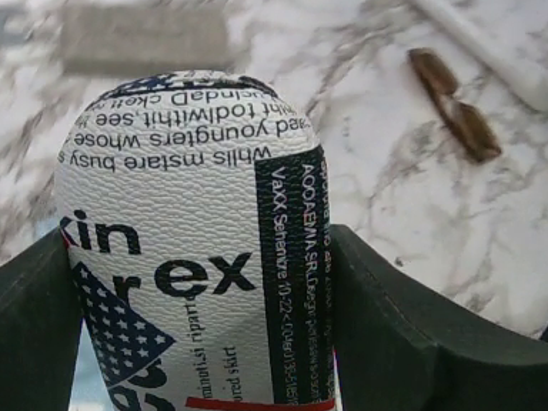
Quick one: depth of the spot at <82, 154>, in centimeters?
11.0
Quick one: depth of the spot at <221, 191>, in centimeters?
10.9
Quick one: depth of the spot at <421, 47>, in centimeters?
64.0
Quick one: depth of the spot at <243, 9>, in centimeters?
61.0
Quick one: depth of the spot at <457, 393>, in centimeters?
6.5
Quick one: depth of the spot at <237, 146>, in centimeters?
10.7
